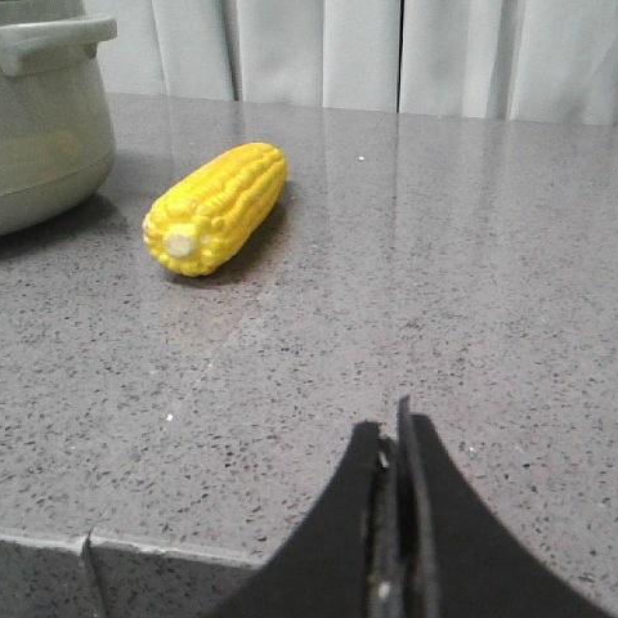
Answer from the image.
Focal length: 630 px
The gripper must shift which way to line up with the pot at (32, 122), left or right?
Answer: Left
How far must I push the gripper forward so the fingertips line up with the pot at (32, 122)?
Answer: 26.3 centimetres
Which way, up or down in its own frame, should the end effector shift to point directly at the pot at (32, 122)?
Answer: Up
